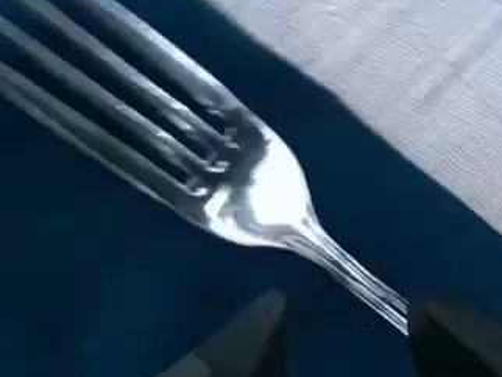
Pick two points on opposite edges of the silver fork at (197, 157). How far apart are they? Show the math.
Physical size: about 2.9 cm
Endpoints: (164, 203), (239, 101)
Size in pixels = sqrt((239 - 164)^2 + (203 - 101)^2) = 127 px
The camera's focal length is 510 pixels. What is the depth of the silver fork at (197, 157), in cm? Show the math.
Distance from the camera = focal length * physical size / size in pixels = 510 * 2.9 / 127 = 11.6 cm
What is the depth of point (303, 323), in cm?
12.0
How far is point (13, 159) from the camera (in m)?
0.113
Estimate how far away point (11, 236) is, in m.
0.113
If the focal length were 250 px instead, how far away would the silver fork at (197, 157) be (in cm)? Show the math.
Distance from the camera = focal length * physical size / size in pixels = 250 * 2.9 / 127 = 5.7 cm
